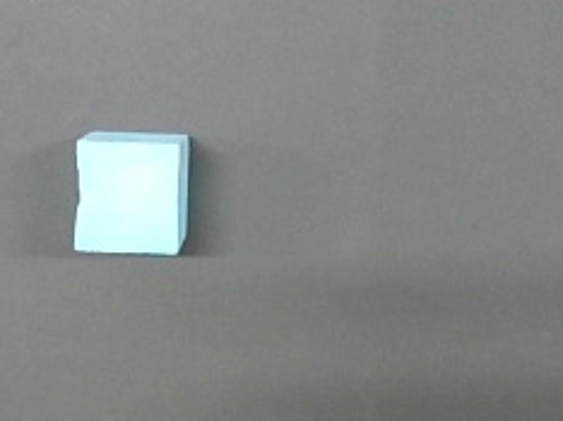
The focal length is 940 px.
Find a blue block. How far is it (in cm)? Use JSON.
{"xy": [133, 174], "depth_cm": 51.2}
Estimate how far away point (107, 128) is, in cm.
55.6
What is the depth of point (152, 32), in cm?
54.3
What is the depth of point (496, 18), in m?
0.538
